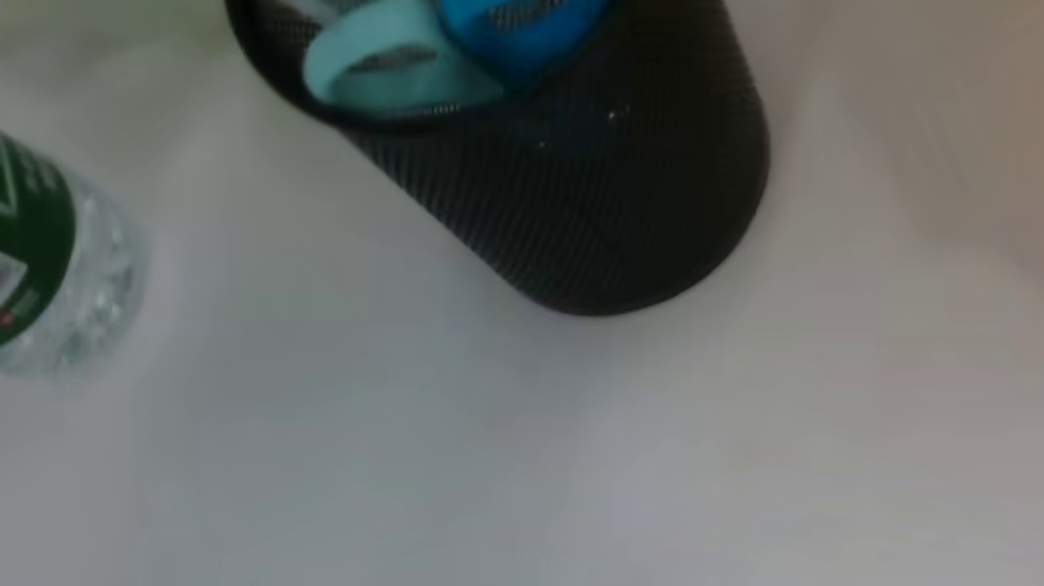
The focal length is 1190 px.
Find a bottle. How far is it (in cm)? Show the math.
Position in the image: (62, 261)
Edges: (63, 168), (63, 367)
Apparent span = 367 - 168 = 199 px
Actual span: about 5.3 cm
Distance from the camera = focal length * actual span / apparent span = 1190 * 5.3 / 199 = 31.7 cm
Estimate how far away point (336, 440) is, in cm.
30.4
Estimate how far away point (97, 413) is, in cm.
32.6
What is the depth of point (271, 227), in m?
0.324
